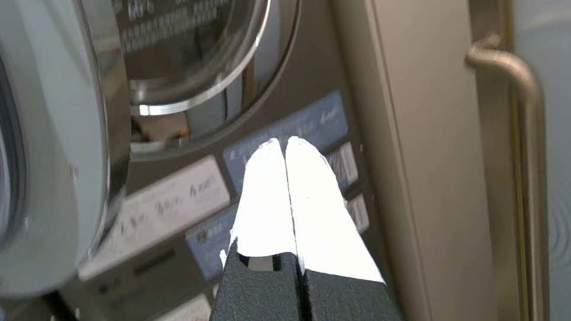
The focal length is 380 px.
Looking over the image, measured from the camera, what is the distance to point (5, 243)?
12.38 inches

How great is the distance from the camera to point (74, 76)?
0.683ft

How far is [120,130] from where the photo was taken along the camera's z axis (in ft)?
0.80

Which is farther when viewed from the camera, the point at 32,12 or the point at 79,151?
the point at 79,151

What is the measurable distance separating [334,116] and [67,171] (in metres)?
0.59

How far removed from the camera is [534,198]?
464 millimetres

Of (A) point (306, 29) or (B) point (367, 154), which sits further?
(B) point (367, 154)

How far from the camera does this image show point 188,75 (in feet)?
1.99

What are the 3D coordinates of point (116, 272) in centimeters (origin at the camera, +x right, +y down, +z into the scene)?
(-28.7, 19.0, 61.8)

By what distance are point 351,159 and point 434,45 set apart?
0.976 ft

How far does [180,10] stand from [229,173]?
11.04 inches

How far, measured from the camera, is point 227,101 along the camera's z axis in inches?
25.32

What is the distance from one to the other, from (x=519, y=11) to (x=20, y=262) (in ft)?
1.92

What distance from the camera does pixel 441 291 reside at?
109.2cm

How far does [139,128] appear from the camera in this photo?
0.58 m

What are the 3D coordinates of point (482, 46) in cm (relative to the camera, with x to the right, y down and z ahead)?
(23.3, -13.6, 47.8)

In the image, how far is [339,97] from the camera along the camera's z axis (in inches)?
30.70

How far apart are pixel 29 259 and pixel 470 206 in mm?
1031

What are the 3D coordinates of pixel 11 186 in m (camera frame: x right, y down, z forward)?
(-0.203, 0.019, 0.264)

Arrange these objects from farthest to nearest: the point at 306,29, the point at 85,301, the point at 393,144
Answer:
the point at 393,144 → the point at 306,29 → the point at 85,301

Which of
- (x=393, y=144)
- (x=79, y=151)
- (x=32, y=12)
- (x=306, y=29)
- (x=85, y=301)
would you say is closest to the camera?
(x=32, y=12)

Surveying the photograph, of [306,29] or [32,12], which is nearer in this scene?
[32,12]

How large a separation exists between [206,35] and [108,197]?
0.41m
